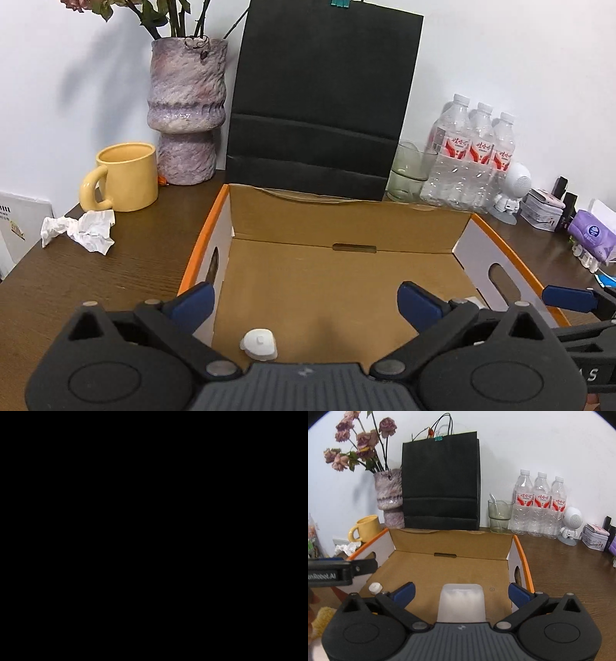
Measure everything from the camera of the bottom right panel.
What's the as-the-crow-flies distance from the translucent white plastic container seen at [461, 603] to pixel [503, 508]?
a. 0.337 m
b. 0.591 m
a
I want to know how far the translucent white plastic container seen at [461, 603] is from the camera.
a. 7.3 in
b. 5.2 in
a
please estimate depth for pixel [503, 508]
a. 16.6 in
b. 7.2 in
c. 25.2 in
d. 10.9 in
a
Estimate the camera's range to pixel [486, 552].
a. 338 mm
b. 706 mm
a
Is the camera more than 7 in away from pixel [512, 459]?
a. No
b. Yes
b
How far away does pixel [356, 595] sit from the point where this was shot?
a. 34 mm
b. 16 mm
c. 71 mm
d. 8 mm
c
